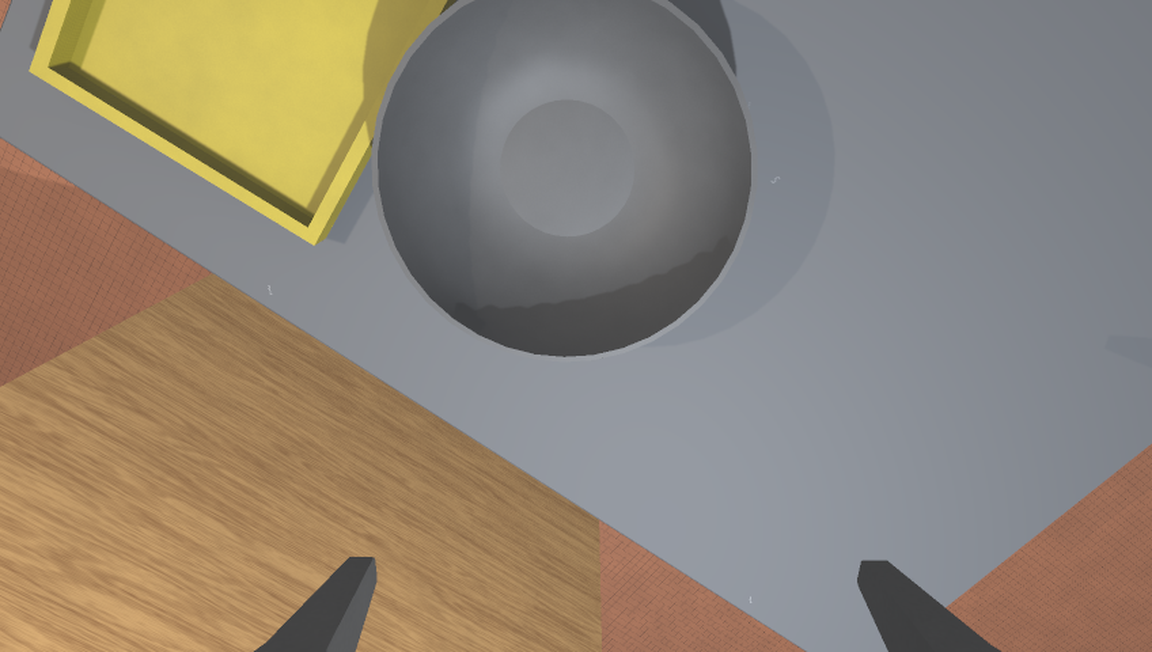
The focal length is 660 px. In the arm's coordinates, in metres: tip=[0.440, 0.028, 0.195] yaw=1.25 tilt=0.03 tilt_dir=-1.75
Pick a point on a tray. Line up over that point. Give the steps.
Tray: at (242, 87)
Going straight down, the gripper lands at: (598, 219)
Gap right in the picture ~ -0.197 m
Gap up in the picture ~ 0.069 m
Picture right, in the arm's axes = (cos(yaw), sin(yaw)) = (cos(1.25), sin(1.25)) = (0.315, 0.949)
Picture up, in the arm's axes = (-sin(yaw), cos(yaw)) = (-0.949, 0.315)
Move = gap right * picture right + gap up * picture up = -0.197 * (0.315, 0.949) + 0.069 * (-0.949, 0.315) = (-0.128, -0.165) m
Goal = tip + move = (0.440, 0.028) + (-0.128, -0.165) = (0.312, -0.137) m
Distance to move = sqrt((-0.128)**2 + (-0.165)**2) = 0.209 m
Lined up already (within 0.02 m)? 0.209 >= 0.02, so no
